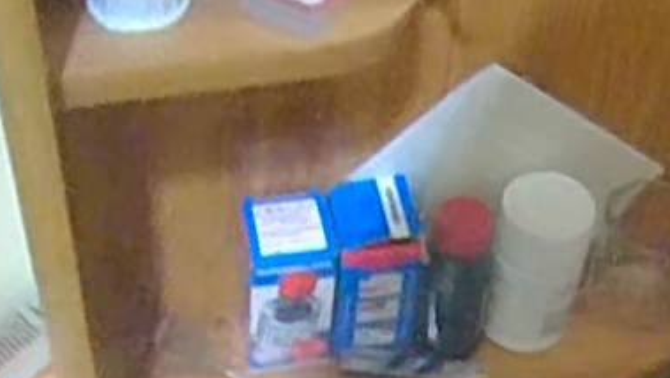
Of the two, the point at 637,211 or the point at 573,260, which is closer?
the point at 573,260

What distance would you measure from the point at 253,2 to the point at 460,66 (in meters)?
0.188

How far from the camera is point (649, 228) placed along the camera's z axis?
0.648 meters

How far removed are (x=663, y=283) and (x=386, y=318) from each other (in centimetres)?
17.4

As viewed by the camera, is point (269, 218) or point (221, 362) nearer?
point (269, 218)

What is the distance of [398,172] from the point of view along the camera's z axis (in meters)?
0.586

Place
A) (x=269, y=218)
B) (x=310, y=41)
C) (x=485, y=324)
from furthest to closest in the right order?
1. (x=485, y=324)
2. (x=269, y=218)
3. (x=310, y=41)

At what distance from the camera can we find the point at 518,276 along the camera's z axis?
0.594 m

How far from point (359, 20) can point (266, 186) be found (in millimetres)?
210

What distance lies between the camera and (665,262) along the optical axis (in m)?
0.656

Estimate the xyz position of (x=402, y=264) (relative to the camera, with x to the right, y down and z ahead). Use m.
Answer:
(0.033, 0.037, 0.573)

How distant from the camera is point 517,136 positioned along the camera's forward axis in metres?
0.583

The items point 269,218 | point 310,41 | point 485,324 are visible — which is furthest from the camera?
point 485,324

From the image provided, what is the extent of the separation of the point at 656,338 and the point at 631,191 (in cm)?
9.3

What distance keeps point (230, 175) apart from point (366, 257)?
8.1 cm

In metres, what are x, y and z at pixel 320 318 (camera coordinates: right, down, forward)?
(-0.007, 0.066, 0.588)

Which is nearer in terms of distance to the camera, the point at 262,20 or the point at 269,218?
the point at 262,20

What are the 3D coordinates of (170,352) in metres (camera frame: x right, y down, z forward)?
(-0.086, 0.085, 0.613)

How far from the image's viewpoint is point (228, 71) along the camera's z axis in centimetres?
39.0

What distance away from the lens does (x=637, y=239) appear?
0.650 meters

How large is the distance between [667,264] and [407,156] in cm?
18.3

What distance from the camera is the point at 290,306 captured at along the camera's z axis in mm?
579

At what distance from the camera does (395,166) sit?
1.916 ft
